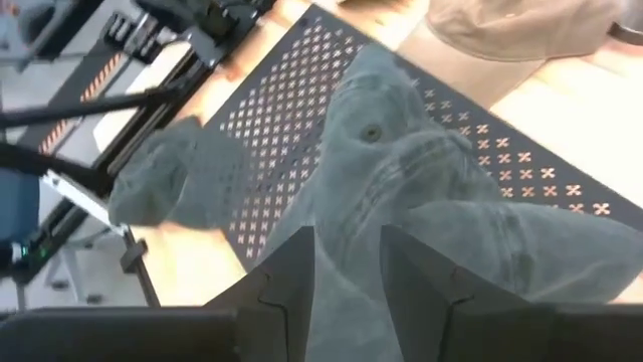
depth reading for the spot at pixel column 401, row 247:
9 centimeters.
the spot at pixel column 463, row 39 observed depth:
33 centimeters.
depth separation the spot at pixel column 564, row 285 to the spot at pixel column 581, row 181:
4 centimeters.
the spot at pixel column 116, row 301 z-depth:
168 centimeters.
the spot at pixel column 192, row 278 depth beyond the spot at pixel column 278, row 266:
40 centimeters.
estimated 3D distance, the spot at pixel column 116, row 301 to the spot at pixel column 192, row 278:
156 centimeters.
